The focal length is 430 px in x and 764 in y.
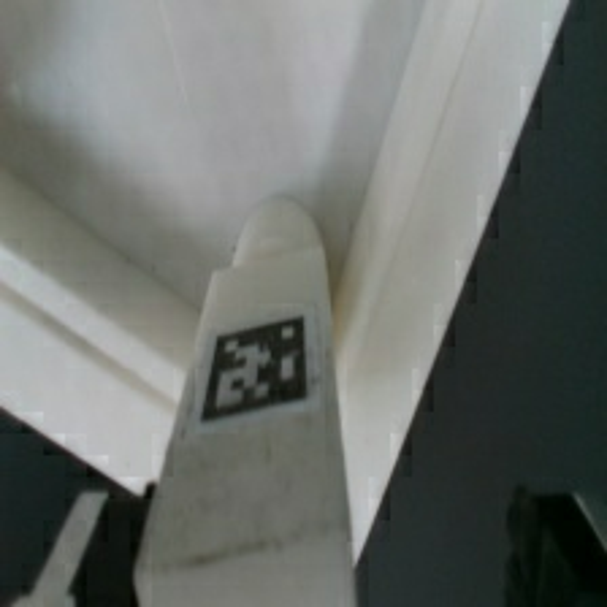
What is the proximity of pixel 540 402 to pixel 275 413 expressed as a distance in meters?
0.133

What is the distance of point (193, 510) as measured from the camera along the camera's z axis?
2.53 inches

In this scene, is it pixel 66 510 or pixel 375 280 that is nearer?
pixel 375 280

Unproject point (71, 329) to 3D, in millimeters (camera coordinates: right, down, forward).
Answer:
(-67, 5, 122)

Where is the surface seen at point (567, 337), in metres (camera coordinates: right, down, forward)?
(0.097, 0.008, 0.161)

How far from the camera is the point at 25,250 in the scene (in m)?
0.120

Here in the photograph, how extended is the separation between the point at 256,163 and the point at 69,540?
0.278ft

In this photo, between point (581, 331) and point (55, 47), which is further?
point (581, 331)

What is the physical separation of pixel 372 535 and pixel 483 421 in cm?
5.1

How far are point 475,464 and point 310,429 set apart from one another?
0.404 feet

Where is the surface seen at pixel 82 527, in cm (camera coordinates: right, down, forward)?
(-3.9, 2.2, 7.5)

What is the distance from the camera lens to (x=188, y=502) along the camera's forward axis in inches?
2.59

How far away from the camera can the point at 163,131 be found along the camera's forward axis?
0.136 metres

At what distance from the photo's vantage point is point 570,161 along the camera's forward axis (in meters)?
0.146

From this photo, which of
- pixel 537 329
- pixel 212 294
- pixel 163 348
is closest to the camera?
pixel 212 294

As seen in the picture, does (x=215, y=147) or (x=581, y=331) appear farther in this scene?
(x=581, y=331)

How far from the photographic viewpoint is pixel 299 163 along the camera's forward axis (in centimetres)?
13.9

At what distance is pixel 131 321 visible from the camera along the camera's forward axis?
0.415 ft

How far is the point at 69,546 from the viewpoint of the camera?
0.072 meters

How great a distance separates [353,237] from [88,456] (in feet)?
0.304

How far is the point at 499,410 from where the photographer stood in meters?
0.167

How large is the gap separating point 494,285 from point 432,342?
43mm

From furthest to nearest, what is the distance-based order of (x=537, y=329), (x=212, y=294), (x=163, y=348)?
(x=537, y=329), (x=163, y=348), (x=212, y=294)
